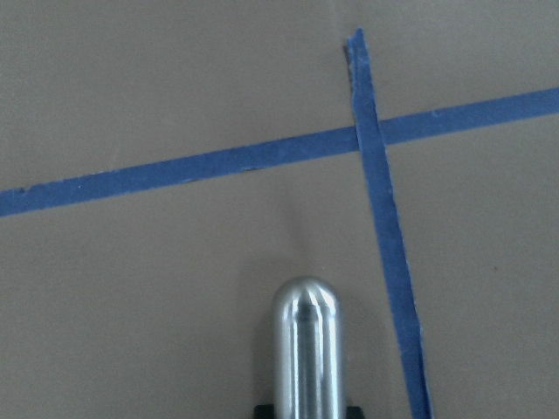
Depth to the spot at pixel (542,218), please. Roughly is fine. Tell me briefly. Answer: The spot at pixel (542,218) sits 16 centimetres from the camera.
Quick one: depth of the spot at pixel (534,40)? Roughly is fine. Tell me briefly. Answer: The depth of the spot at pixel (534,40) is 16 centimetres.
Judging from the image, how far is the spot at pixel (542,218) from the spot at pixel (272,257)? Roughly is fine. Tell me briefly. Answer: The distance from the spot at pixel (542,218) to the spot at pixel (272,257) is 11 centimetres.
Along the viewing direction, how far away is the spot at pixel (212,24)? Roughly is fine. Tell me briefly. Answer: From where the picture was taken, the spot at pixel (212,24) is about 16 centimetres away.
